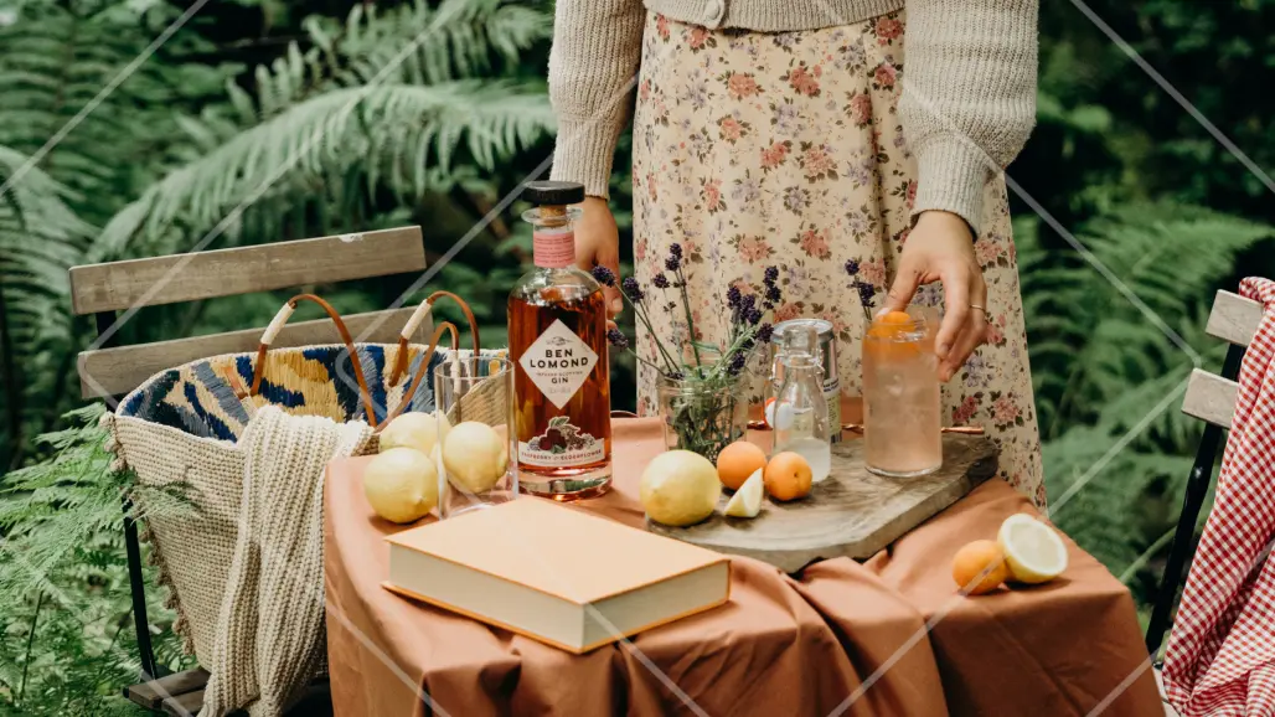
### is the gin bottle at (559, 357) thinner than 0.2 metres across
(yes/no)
yes

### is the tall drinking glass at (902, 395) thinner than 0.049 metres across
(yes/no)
no

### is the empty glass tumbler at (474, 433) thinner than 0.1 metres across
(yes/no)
yes

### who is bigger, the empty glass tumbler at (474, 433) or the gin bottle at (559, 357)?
the gin bottle

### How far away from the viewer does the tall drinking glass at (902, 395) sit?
approx. 1.62 metres

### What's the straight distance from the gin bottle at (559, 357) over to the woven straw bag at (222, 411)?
approx. 0.84 metres

